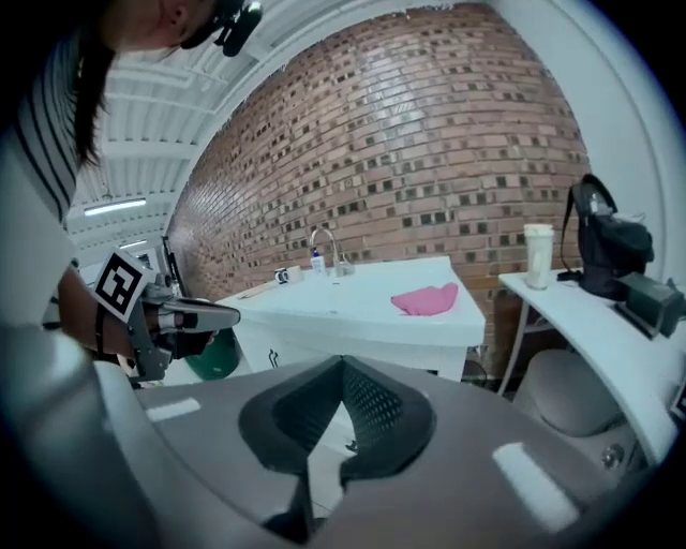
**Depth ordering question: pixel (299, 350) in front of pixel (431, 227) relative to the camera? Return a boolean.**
True

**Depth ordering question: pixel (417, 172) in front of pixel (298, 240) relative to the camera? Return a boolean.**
True

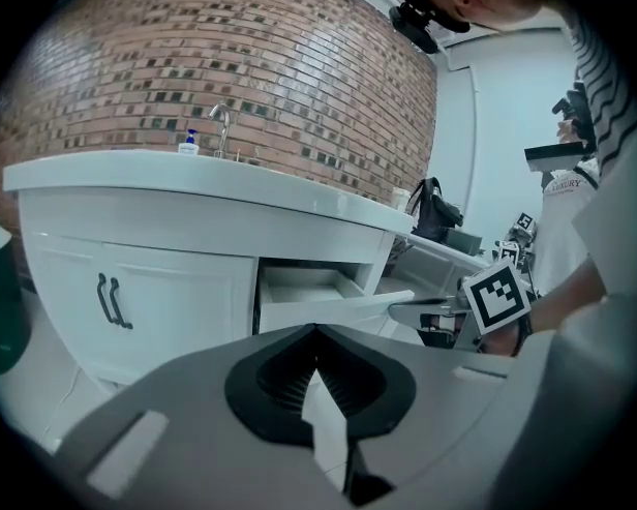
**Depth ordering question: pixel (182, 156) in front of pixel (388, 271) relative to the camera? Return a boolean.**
True

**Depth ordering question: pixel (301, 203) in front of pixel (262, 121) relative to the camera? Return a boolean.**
True

